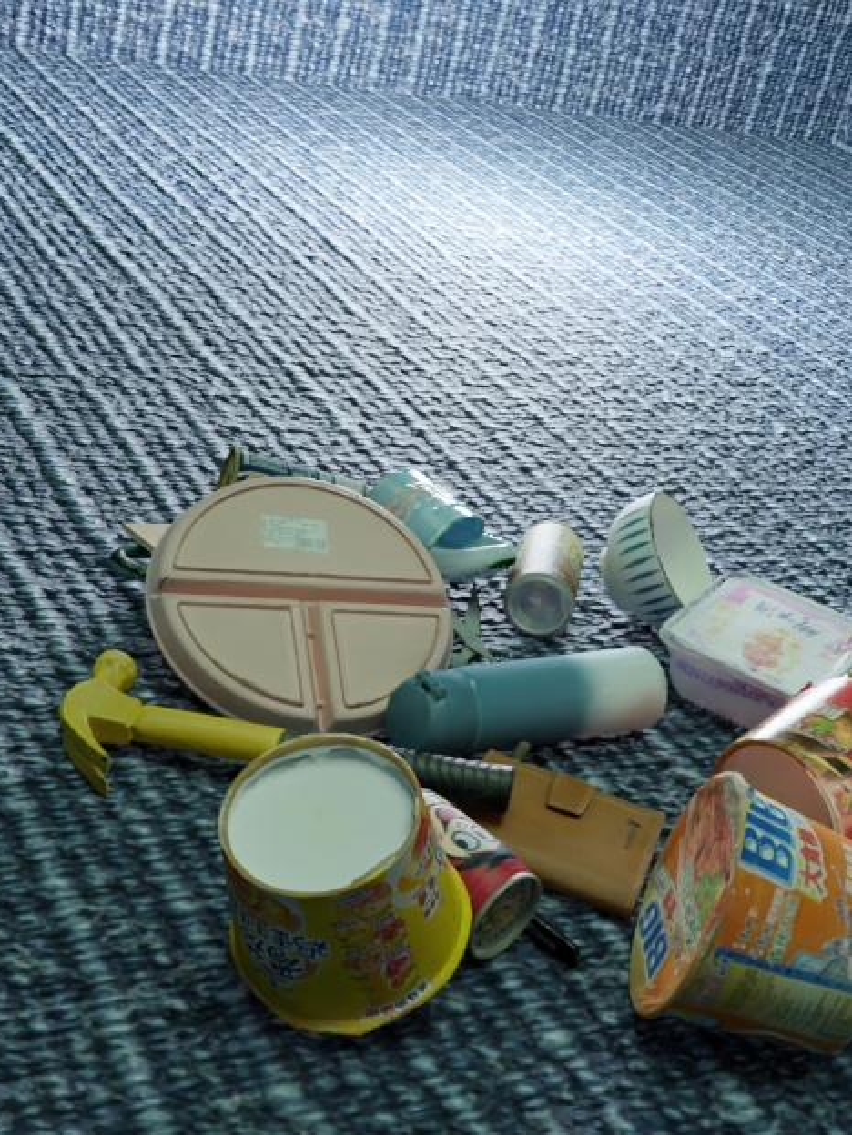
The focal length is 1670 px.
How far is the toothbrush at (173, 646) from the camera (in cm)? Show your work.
Edge pixels: (162, 589), (180, 684)
Real size across the view ≈ 7.1 cm
Apparent size = sqrt((180 - 162)^2 + (684 - 589)^2) = 97 px
Depth = focal length * real size / apparent size = 1670 * 7.1 / 97 = 122.2 cm
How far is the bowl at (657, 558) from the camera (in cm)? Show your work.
Edge pixels: (624, 507), (691, 602)
Real size across the view ≈ 9.8 cm
Apparent size = sqrt((691 - 624)^2 + (602 - 507)^2) = 116 px
Depth = focal length * real size / apparent size = 1670 * 9.8 / 116 = 141.1 cm
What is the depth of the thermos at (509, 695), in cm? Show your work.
Edge pixels: (385, 722), (667, 683)
Real size across the view ≈ 20.3 cm
Apparent size = sqrt((667 - 385)^2 + (722 - 683)^2) = 285 px
Depth = focal length * real size / apparent size = 1670 * 20.3 / 285 = 119.0 cm
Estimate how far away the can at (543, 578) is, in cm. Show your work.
Edge pixels: (554, 520), (532, 635)
Real size across the view ≈ 9.7 cm
Apparent size = sqrt((554 - 532)^2 + (635 - 520)^2) = 117 px
Depth = focal length * real size / apparent size = 1670 * 9.7 / 117 = 138.5 cm
